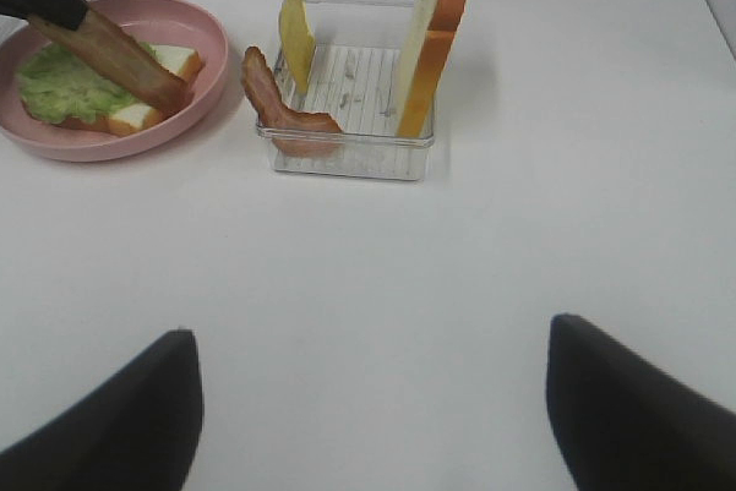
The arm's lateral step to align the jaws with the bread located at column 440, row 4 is 5.8 cm to the right.
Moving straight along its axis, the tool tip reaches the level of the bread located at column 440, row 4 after 33.2 cm.
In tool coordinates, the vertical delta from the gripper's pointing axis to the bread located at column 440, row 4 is 5.1 cm up.
